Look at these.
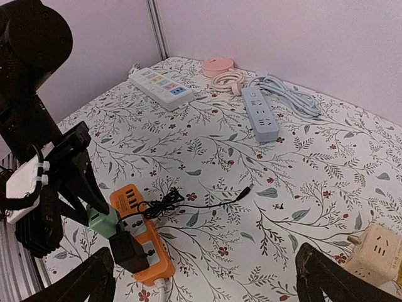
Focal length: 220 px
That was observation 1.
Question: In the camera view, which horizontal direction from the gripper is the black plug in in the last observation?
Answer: left

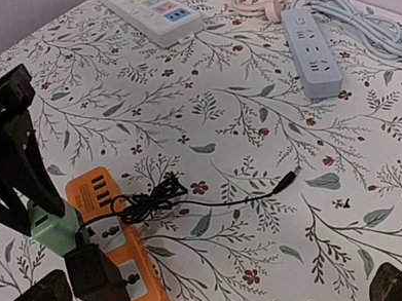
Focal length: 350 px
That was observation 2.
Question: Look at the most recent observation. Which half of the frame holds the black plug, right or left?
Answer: left

